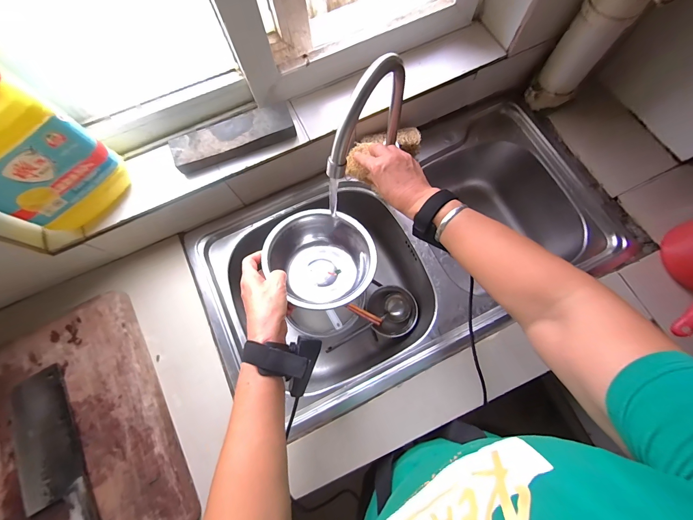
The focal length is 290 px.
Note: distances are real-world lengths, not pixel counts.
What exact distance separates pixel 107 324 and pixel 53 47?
41.1cm

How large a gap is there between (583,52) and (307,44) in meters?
0.47

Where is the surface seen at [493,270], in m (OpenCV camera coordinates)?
(0.163, 0.012, 0.327)

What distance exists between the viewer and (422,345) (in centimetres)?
51.5

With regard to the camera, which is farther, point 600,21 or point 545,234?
point 545,234

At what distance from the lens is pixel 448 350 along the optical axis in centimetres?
49.6

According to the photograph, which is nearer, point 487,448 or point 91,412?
point 487,448

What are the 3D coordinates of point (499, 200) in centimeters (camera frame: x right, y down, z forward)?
(37.8, -14.7, 72.5)

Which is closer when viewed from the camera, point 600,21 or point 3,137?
point 3,137

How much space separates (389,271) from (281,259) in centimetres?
34.5

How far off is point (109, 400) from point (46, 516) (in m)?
0.16

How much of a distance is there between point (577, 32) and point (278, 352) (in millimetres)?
674

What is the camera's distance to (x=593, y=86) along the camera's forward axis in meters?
0.64

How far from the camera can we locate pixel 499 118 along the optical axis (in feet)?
2.05

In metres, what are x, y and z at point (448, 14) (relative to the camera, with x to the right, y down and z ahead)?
(0.179, -0.432, 0.518)

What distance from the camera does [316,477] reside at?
446 mm

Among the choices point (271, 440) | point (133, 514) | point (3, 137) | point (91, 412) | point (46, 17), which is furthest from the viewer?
point (91, 412)

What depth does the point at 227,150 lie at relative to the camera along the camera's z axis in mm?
481

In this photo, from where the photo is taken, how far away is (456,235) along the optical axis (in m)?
0.36

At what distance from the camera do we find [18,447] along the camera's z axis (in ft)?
1.43

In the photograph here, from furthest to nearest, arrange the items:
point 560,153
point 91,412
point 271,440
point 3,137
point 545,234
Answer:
point 545,234 > point 560,153 > point 91,412 > point 3,137 > point 271,440

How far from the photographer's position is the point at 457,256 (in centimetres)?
36.9

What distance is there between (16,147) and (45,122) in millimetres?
43
